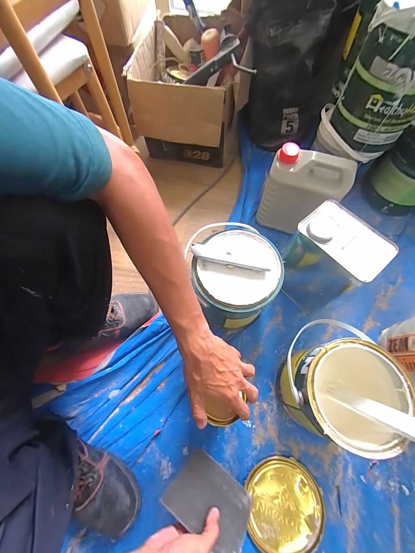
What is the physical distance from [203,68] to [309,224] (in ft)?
1.623

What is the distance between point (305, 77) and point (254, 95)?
148mm

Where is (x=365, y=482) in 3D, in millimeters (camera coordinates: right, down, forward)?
(312, 405, 488)

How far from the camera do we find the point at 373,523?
0.461 m

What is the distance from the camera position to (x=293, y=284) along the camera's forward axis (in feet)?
2.139

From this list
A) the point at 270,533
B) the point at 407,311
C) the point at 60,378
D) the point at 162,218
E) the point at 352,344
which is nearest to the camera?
the point at 162,218

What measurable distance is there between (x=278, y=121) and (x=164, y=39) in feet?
1.355

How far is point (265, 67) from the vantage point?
2.198ft

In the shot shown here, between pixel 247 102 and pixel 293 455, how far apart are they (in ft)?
3.101

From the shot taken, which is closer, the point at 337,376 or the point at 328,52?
the point at 337,376

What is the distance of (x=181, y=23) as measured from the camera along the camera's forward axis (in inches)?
28.97

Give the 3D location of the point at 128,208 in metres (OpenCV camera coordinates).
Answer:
(-0.078, -0.068, 0.240)

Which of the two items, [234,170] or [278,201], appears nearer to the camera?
[278,201]

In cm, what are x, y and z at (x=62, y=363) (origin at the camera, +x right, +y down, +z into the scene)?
(-34.1, 20.2, 56.9)

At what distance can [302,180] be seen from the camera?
538 millimetres

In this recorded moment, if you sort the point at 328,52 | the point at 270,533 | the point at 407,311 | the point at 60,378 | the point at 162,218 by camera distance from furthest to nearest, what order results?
the point at 328,52 > the point at 407,311 > the point at 60,378 > the point at 270,533 > the point at 162,218

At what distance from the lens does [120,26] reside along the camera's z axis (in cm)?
61.4

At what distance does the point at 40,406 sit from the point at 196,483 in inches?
14.53

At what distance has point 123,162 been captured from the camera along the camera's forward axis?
236mm

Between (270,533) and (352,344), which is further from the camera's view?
(270,533)

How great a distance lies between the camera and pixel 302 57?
0.610 m

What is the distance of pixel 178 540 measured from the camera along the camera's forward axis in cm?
35.3

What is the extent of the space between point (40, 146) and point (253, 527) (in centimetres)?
66.6
